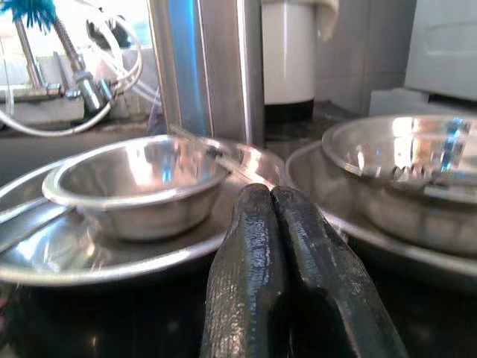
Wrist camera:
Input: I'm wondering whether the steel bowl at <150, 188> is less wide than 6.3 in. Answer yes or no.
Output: Yes.
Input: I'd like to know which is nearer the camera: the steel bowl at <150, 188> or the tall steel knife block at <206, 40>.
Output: The steel bowl.
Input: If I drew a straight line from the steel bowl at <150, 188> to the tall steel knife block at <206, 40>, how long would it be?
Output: 15.1 cm.
